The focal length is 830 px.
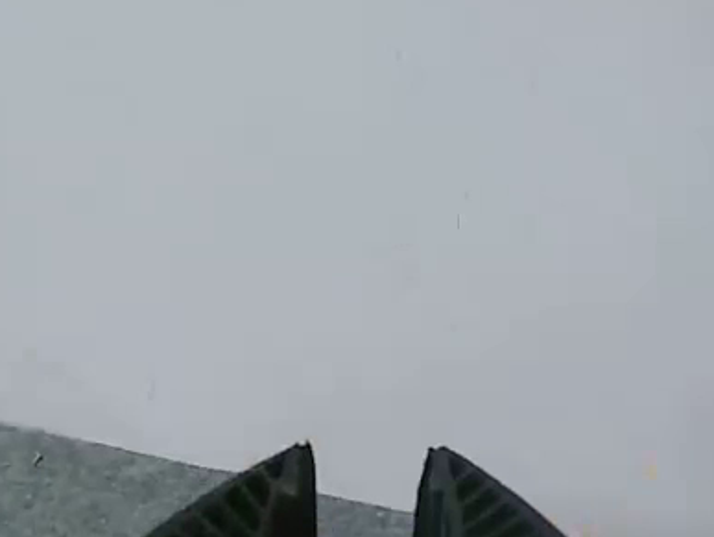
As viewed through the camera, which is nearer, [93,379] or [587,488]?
[587,488]

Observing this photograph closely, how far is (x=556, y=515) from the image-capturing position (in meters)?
0.44

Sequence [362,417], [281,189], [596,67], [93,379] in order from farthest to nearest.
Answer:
[93,379], [362,417], [281,189], [596,67]

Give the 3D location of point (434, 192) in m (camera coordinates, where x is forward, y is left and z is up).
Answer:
(0.371, -0.035, 0.034)

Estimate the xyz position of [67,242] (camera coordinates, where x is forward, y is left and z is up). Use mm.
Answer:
(478, 164, 14)

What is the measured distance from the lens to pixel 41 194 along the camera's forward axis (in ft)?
1.52

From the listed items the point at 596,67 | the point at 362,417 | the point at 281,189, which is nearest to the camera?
the point at 596,67

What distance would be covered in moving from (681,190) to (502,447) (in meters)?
0.17

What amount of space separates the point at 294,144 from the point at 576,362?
0.17m

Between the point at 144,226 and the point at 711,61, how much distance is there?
0.946 feet

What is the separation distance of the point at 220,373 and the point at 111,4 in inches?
8.33

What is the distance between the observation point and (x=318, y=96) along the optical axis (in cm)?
36.8

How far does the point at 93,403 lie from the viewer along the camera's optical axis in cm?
55.0

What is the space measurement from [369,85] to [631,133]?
0.358ft

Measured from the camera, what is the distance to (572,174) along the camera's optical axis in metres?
0.34

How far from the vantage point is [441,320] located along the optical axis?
0.41 meters

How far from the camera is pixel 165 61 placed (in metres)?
0.39

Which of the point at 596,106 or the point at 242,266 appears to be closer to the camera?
the point at 596,106

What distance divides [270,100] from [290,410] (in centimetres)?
19.0

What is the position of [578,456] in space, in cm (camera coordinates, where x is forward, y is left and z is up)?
(41.5, -11.2, -9.5)

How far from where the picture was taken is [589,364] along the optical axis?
0.38 meters

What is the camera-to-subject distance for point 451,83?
1.118ft

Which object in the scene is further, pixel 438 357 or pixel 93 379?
pixel 93 379
